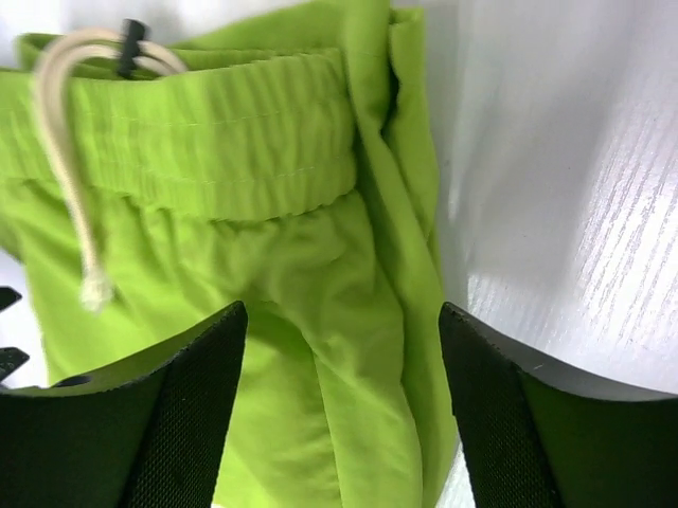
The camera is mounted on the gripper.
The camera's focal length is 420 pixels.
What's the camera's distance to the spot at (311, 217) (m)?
0.162 m.
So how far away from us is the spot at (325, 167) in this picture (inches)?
6.3 in.
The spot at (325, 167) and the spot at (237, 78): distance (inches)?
1.7 in.
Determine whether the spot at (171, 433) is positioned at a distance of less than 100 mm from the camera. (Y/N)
Y.
